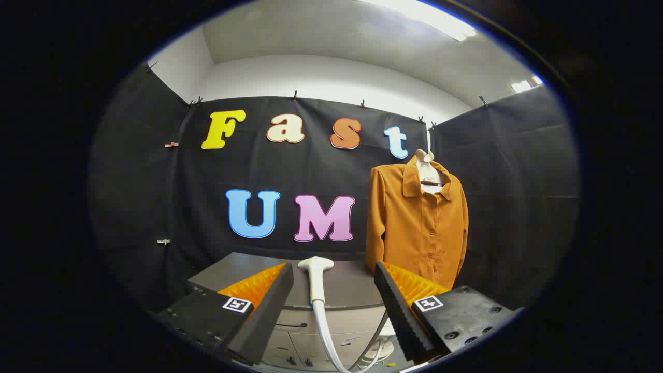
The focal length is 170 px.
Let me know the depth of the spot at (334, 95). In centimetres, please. Somewhere near 111.7cm.
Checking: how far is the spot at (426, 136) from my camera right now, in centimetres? Somewhere near 130.1cm.
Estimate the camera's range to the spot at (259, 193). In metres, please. Estimated at 0.897m.
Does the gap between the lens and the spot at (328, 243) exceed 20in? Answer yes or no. Yes.
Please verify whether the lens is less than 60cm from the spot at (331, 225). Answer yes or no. No.
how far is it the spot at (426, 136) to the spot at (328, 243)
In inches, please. Best guess: 51.8in.
